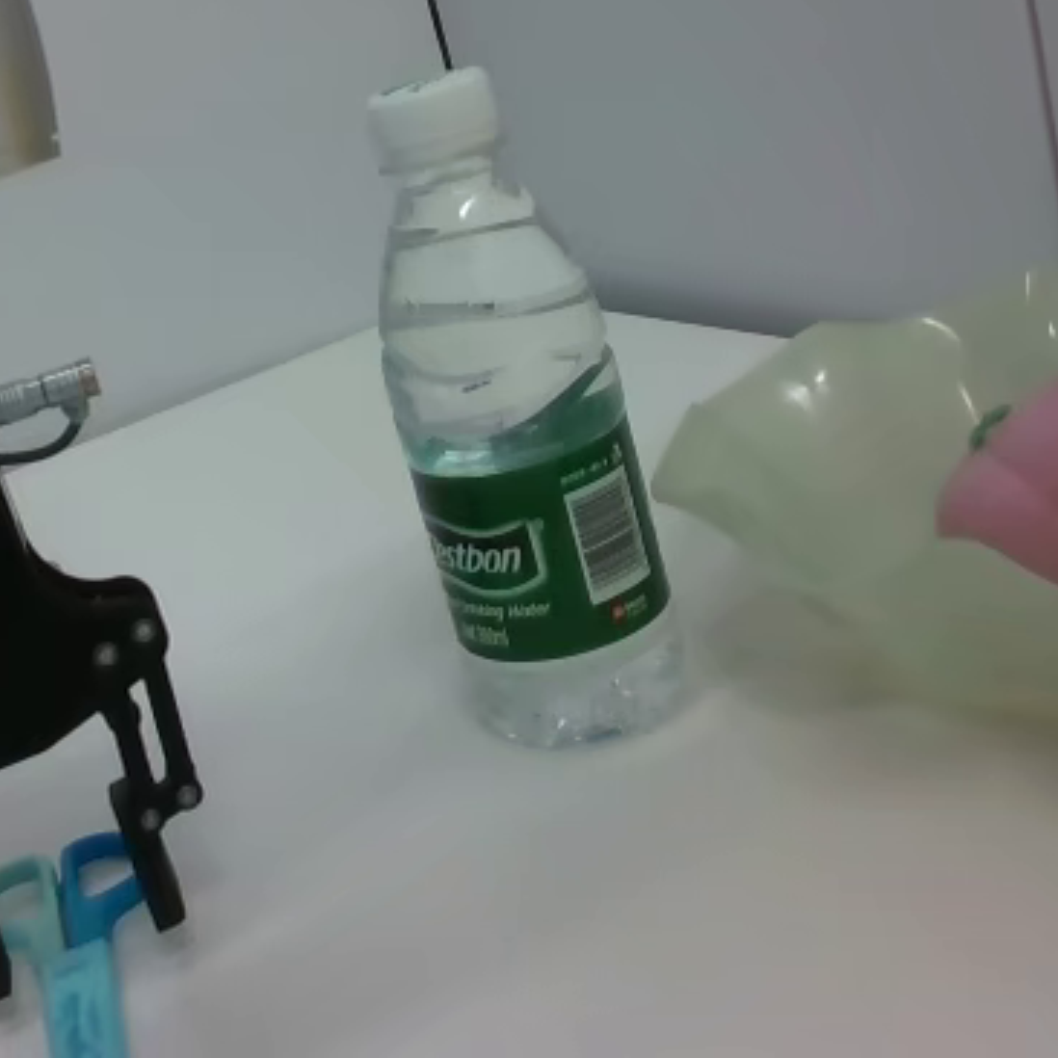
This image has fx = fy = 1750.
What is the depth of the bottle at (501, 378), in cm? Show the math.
Actual span ≈ 17.7 cm
Edge pixels: (420, 84), (600, 736)
Span in the image = √((600 - 420)² + (736 - 84)²) = 676 px
Depth = focal length · actual span / span in the image = 1750 · 17.7 / 676 = 45.8 cm
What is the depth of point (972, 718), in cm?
43.0
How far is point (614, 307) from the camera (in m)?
0.907
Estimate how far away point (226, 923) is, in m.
0.435
